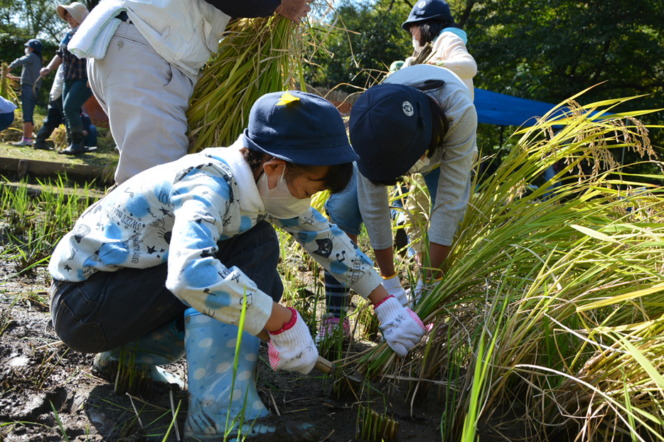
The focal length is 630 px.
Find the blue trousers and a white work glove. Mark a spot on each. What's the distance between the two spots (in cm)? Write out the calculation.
Blue trousers: pixel (148, 295), depth ~ 132.8 cm
White work glove: pixel (293, 347), depth ~ 125.1 cm
Gap across the image ~ 32.2 cm
Depth gap = 132.8 - 125.1 = 7.7 cm
Distance = sqrt(gap across the image**2 + depth gap**2) = sqrt(32.2**2 + 7.7**2) = 33.1 cm
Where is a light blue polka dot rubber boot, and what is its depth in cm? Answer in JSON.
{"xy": [150, 353], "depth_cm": 147.4}
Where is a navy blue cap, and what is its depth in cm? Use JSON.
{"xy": [298, 130], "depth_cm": 124.2}
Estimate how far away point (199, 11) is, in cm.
171.2
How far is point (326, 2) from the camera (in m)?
2.123
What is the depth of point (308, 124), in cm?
124.7
